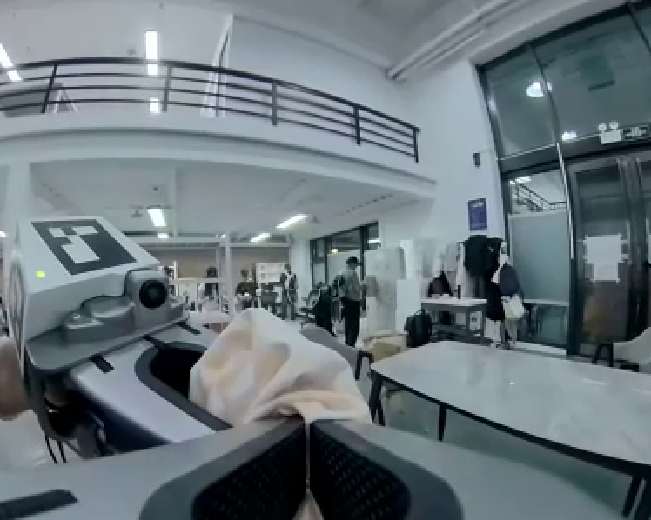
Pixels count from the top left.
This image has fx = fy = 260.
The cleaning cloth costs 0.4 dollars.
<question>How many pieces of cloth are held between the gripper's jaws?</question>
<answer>There is one piece of cloth in the jaws.</answer>
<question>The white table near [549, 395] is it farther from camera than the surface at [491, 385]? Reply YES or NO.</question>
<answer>NO</answer>
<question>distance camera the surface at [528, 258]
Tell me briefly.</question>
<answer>Depth: 3.23 m.</answer>
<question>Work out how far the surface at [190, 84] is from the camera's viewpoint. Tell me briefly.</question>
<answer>Close to 2.58 m.</answer>
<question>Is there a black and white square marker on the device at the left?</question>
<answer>Yes, a black and white square marker is on the device at the left.</answer>
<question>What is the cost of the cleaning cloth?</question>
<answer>The cleaning cloth costs 0.4 dollars.</answer>
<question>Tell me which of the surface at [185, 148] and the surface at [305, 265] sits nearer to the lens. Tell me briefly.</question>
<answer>The surface at [185, 148] is closer to the camera.</answer>
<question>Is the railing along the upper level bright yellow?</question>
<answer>No, the railing is black.</answer>
